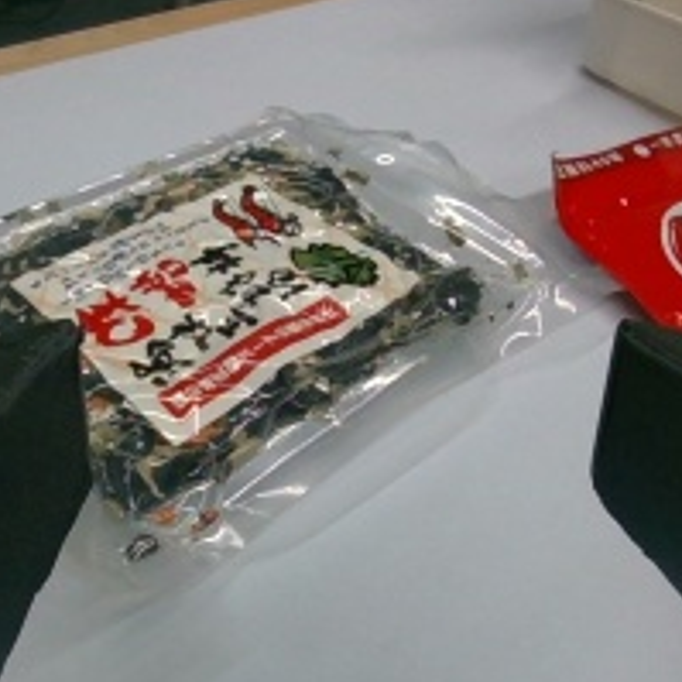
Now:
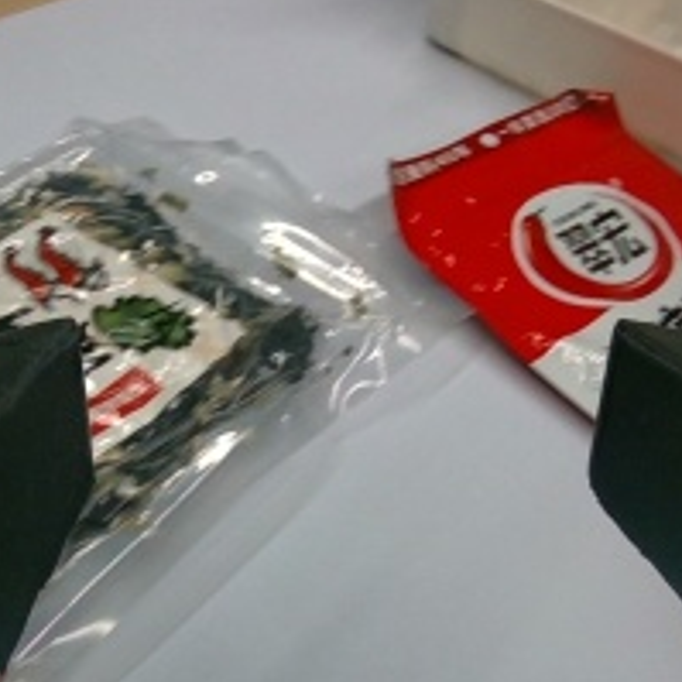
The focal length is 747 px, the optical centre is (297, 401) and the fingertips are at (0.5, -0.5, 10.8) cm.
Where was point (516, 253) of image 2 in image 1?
[664, 246]
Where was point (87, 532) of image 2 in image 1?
[285, 419]
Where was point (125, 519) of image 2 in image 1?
[316, 410]
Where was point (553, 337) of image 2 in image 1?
out of view
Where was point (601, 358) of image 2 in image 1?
out of view
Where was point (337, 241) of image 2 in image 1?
[501, 219]
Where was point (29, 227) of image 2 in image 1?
[234, 185]
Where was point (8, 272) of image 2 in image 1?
[217, 217]
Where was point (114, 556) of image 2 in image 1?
[306, 439]
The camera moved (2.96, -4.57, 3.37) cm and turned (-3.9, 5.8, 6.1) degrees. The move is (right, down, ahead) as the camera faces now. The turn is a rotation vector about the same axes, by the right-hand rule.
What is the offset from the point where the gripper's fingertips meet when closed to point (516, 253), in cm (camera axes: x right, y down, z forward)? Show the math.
In image 1: (664, 246)
Lens distortion: small
Without the rotation = (664, 246) rotated by (3.9, -5.8, -6.1) degrees = (560, 166)
Parallax in y = 166 - 253 = -87 px
Pixels from centre = 166 - 401 = -235 px
Depth = (focal length * move down - pixels from centre * move ahead) / parallax = (747 * (-4.57) - (-235) * 3.37) / (-87) = (-3413.79 - (-791.95)) / (-87) = -2621.84 / (-87) = 30.1 cm
Right of the camera = (x - centre x) * depth / focal length = (516 - 297) * 30.1 / 747 = 8.8 cm
Down from the camera = (y - centre y) * depth / focal length = (253 - 401) * 30.1 / 747 = -6.0 cm
From the fingertips = (right, down, depth) - fingertips = (8.8, -6.0, 30.1) - (0.5, -0.5, 10.8) = (8.3, -5.5, 19.3) cm
Between the fingers? no
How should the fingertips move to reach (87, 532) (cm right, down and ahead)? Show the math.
In image 1: (285, 419)
Lens distortion: small
Without the rotation = (285, 419) rotated by (3.9, -5.8, -6.1) degrees = (208, 373)
Parallax in y = 373 - 532 = -159 px
Pixels from centre = 373 - 401 = -28 px
Depth = (focal length * move down - pixels from centre * move ahead) / parallax = (747 * (-4.57) - (-28) * 3.37) / (-159) = (-3413.79 - (-94.36)) / (-159) = -3319.43 / (-159) = 20.9 cm
Right of the camera = (x - centre x) * depth / focal length = (87 - 297) * 20.9 / 747 = -5.9 cm
Down from the camera = (y - centre y) * depth / focal length = (532 - 401) * 20.9 / 747 = 3.7 cm
From the fingertips = (right, down, depth) - fingertips = (-5.9, 3.7, 20.9) - (0.5, -0.5, 10.8) = (-6.4, 4.2, 10.1) cm
Between the fingers? no
